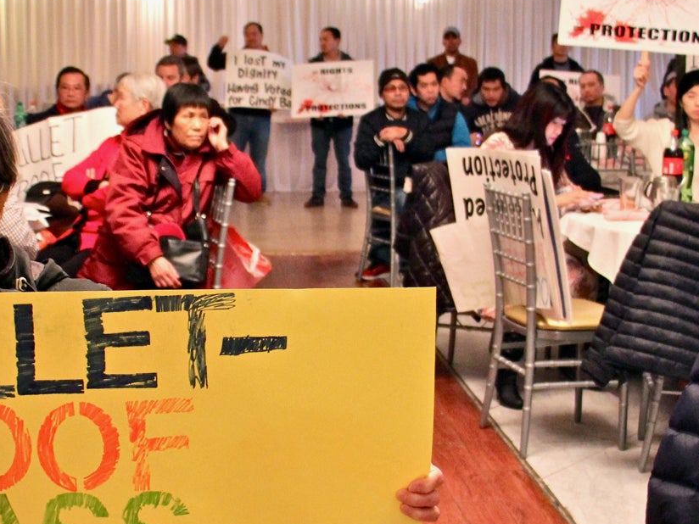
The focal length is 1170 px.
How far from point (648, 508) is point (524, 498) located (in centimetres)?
145

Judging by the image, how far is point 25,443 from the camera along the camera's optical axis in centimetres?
114

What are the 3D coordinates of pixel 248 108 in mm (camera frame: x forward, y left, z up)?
(11826, 1016, 1538)

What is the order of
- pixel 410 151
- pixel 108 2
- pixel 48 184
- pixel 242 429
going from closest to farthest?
pixel 242 429 → pixel 48 184 → pixel 410 151 → pixel 108 2

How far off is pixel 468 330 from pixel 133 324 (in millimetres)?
5377

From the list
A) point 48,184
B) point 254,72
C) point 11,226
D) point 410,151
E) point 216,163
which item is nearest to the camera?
point 11,226

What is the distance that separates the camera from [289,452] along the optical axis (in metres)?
1.17

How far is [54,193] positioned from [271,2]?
9.85m

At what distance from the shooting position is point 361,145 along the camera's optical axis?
7.90m

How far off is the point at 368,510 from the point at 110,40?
1412cm

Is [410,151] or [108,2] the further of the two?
[108,2]

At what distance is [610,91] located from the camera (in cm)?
1270

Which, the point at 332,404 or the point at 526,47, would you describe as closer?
the point at 332,404

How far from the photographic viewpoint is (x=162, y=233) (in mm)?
4631

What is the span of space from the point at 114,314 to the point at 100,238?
12.0 feet

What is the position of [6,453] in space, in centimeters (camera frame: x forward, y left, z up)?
(113, 34, -19)

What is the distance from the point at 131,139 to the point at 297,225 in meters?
6.38

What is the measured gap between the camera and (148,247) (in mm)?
4506

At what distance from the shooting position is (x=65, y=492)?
115 centimetres

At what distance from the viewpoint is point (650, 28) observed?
17.5 feet

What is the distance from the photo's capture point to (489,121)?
9.12 m

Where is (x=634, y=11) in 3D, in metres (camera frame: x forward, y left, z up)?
(5.34, -1.24, 1.09)

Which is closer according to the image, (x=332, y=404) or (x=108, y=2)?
(x=332, y=404)
